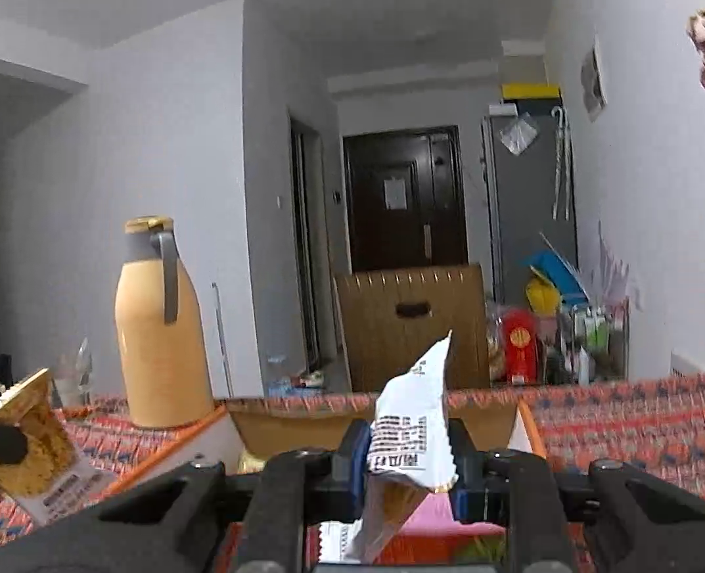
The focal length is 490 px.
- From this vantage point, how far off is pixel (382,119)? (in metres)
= 4.815
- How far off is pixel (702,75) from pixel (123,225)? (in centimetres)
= 332.6
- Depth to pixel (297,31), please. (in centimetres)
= 352.4
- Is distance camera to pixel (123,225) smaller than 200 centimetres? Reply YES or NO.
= NO.
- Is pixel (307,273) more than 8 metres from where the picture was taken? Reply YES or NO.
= NO.
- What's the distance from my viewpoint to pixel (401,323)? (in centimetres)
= 125.4
